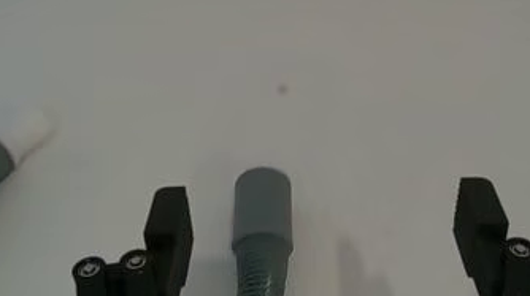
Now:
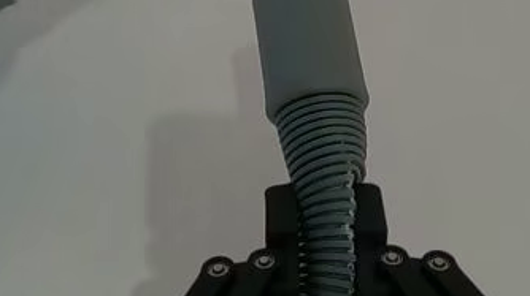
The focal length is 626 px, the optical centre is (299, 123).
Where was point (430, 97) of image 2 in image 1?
[362, 216]
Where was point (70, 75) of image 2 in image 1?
[90, 220]
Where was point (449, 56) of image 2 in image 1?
[373, 186]
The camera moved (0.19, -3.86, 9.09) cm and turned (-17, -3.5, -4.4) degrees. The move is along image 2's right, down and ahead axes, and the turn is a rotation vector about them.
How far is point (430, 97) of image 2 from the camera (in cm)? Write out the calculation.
Match in image 1: (362, 216)
Lens distortion: small
With the camera's turn undone = (362, 216) rotated by (17, 3.5, 4.4) degrees = (401, 35)
Disparity in y = 35 − 97 = -62 px
Pixels from centre = 35 − 123 = -88 px
Depth = (focal length × move down − pixels from centre × move ahead) ÷ disparity = (626 × (-3.86) − (-88) × 9.09) ÷ (-62) = (-2416.36 − (-799.92)) ÷ (-62) = -1616.44 ÷ (-62) = 26.1 cm
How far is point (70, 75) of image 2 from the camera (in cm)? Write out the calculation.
Match in image 1: (90, 220)
Lens distortion: small
With the camera's turn undone = (90, 220) rotated by (17, 3.5, 4.4) degrees = (132, 18)
Disparity in x = 132 − 70 = 62 px
Pixels from centre = 132 − 299 = -167 px
Depth = (focal length × move right − pixels from centre × move ahead) ÷ disparity = (626 × 0.19 − (-167) × 9.09) ÷ 62 = (118.94 − (-1518.03)) ÷ 62 = 1636.97 ÷ 62 = 26.4 cm
